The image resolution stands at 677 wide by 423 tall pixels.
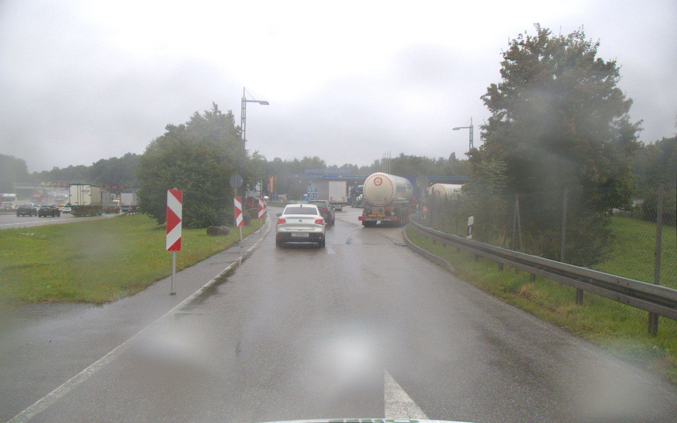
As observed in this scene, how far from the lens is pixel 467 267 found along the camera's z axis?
45.7ft

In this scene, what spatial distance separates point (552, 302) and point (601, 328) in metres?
1.77

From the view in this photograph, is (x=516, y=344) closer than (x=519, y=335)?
Yes

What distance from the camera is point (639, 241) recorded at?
68.1 meters

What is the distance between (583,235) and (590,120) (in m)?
4.83

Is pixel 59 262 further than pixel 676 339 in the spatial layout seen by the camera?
Yes

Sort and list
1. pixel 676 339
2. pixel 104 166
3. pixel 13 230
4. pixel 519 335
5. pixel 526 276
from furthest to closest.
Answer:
pixel 13 230 > pixel 526 276 > pixel 104 166 > pixel 519 335 > pixel 676 339

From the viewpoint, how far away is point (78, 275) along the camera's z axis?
1091 cm

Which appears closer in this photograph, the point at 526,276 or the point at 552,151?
the point at 526,276

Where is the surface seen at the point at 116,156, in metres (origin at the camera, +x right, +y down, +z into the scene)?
(-3.72, -0.80, 9.31)

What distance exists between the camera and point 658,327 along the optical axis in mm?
6890

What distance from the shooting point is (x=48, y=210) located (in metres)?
68.0

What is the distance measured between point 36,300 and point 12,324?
52.5 inches

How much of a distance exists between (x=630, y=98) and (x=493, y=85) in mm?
5983

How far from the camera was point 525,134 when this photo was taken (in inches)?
942

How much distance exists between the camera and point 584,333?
7.39 metres

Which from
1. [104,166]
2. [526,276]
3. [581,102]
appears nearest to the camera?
[104,166]

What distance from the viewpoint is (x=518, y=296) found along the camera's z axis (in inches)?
403

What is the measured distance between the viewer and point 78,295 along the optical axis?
893 centimetres

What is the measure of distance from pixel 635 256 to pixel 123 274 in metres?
65.1

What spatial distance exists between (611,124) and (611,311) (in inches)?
810

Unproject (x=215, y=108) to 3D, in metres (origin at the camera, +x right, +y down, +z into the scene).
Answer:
(-13.45, -10.01, 59.68)

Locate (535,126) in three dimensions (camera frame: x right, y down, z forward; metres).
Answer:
(8.02, -3.27, 23.89)
